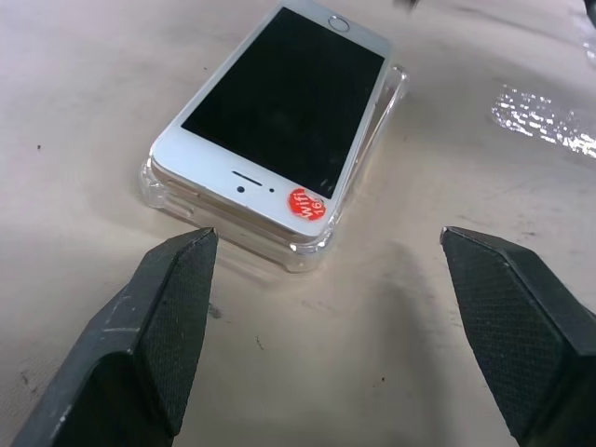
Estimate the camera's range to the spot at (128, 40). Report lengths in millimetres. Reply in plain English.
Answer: The estimated depth of the spot at (128, 40) from the camera is 149 millimetres.
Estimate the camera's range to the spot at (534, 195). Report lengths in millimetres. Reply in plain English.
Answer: The estimated depth of the spot at (534, 195) from the camera is 140 millimetres.
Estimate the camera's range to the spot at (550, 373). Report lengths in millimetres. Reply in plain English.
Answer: The estimated depth of the spot at (550, 373) from the camera is 60 millimetres.
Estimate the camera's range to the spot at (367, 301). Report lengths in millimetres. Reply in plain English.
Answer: The estimated depth of the spot at (367, 301) from the camera is 105 millimetres.
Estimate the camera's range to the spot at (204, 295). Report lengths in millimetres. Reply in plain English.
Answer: The estimated depth of the spot at (204, 295) from the camera is 94 millimetres.
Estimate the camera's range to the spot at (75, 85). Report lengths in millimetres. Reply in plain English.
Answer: The estimated depth of the spot at (75, 85) from the camera is 128 millimetres.
